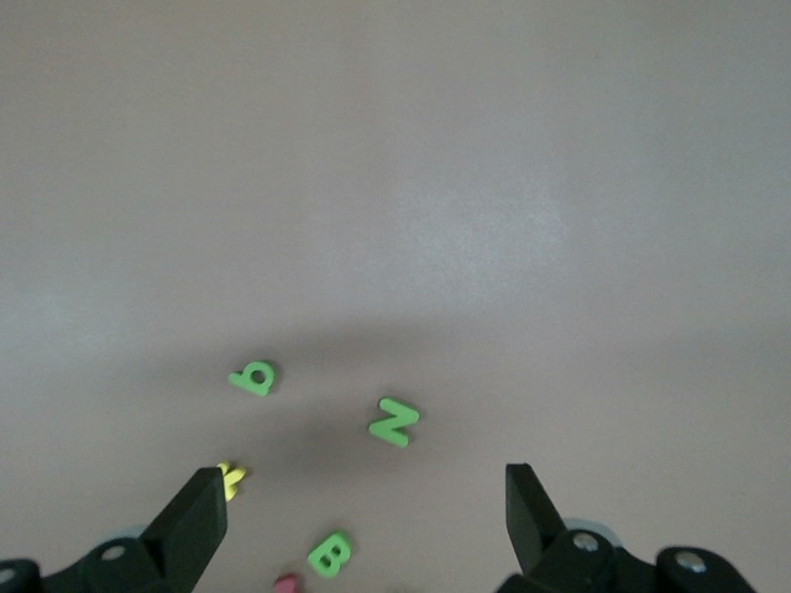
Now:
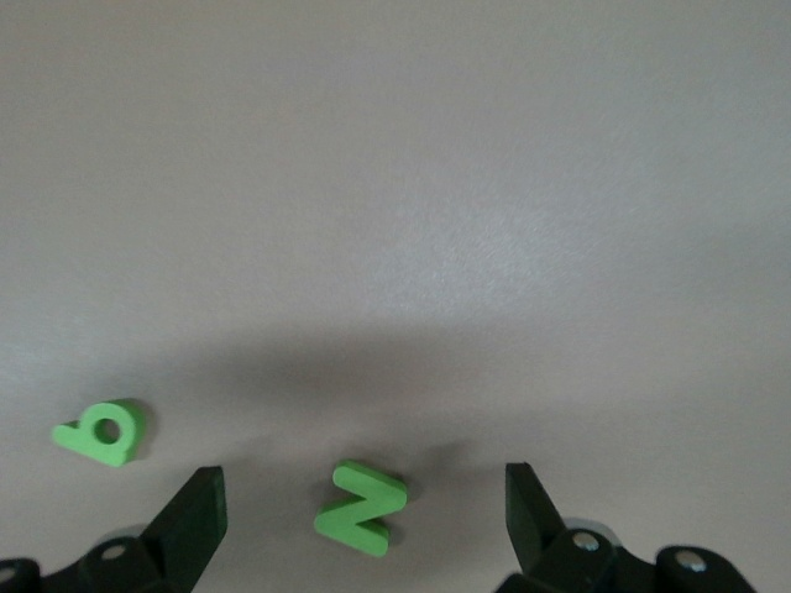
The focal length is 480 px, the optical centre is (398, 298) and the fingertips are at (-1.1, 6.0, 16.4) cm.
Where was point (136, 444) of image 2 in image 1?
[273, 384]
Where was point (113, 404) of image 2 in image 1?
[261, 362]
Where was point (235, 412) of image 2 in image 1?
[325, 368]
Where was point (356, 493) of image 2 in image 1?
[392, 413]
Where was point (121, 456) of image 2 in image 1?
[266, 390]
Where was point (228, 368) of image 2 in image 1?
[320, 345]
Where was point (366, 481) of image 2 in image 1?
[397, 406]
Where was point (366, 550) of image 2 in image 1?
[396, 443]
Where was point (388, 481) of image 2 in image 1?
[409, 410]
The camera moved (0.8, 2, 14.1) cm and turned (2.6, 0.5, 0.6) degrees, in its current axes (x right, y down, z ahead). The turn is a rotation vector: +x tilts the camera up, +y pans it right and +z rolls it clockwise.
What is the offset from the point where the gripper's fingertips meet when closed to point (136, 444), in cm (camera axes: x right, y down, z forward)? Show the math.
In image 1: (273, 384)
Lens distortion: small
With the camera's turn undone = (273, 384) rotated by (-2.6, -0.5, -0.6) degrees = (268, 408)
Shift in x = 268 − 136 = 132 px
Pixels from centre = 268 − 398 = -130 px
Depth = (focal length × move right − pixels from centre × move ahead) ÷ shift = (480 × 0.8 − (-130) × 14.1) ÷ 132 = (384 − (-1833)) ÷ 132 = 2217 ÷ 132 = 16.8 cm
Right of the camera = (x − centre x) × depth ÷ focal length = (136 − 398) × 16.8 ÷ 480 = -9.2 cm
Down from the camera = (y − centre y) × depth ÷ focal length = (444 − 298) × 16.8 ÷ 480 = 5.1 cm
Offset = (right, down, depth) − fingertips = (-9.2, 5.1, 16.8) − (-1.1, 6.0, 16.4) = (-8.1, -0.9, 0.4) cm
If I closed now, would that point be between the fingertips? no
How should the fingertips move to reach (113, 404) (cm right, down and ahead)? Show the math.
In image 1: (261, 362)
Lens distortion: small
With the camera's turn undone = (261, 362) rotated by (-2.6, -0.5, -0.6) degrees = (256, 386)
Shift in x = 256 − 113 = 143 px
Pixels from centre = 256 − 398 = -142 px
Depth = (focal length × move right − pixels from centre × move ahead) ÷ shift = (480 × 0.8 − (-142) × 14.1) ÷ 143 = (384 − (-2002.2)) ÷ 143 = 2386.2 ÷ 143 = 16.7 cm
Right of the camera = (x − centre x) × depth ÷ focal length = (113 − 398) × 16.7 ÷ 480 = -9.9 cm
Down from the camera = (y − centre y) × depth ÷ focal length = (404 − 298) × 16.7 ÷ 480 = 3.7 cm
Offset = (right, down, depth) − fingertips = (-9.9, 3.7, 16.7) − (-1.1, 6.0, 16.4) = (-8.8, -2.3, 0.3) cm
If I closed now, would that point be between the fingertips? no
